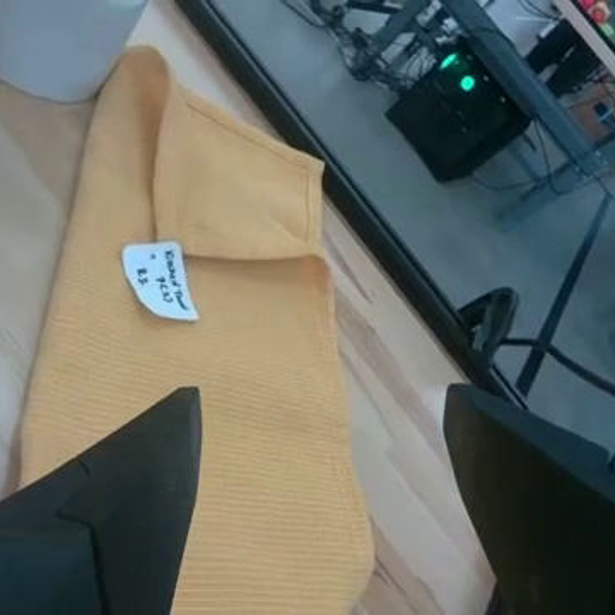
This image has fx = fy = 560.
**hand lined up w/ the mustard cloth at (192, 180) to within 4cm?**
No

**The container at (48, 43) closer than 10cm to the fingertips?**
No

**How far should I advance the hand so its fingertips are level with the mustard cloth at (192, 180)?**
26cm

